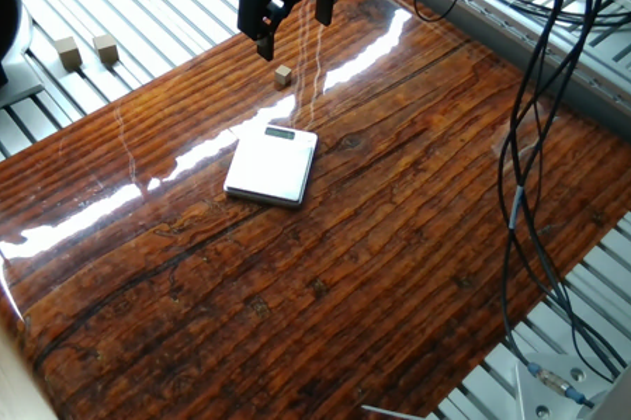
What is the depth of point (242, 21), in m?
0.674
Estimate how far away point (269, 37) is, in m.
0.693
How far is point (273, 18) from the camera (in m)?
0.674
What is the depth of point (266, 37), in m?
0.694
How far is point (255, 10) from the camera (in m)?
0.645
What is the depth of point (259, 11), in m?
0.650
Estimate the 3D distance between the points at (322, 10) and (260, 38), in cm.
9.9
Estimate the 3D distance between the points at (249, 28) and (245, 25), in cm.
0.6
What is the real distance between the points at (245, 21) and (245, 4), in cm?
2.3
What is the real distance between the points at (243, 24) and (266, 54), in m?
0.051
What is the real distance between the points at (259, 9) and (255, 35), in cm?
3.2
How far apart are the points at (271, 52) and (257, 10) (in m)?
0.072
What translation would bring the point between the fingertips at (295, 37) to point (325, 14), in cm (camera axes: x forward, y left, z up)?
0.7, -3.4, 2.7
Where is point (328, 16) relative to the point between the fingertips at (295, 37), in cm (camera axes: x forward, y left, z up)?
0.4, -3.7, 2.5
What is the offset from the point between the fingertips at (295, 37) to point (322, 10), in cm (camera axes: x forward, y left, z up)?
0.6, -3.1, 3.2
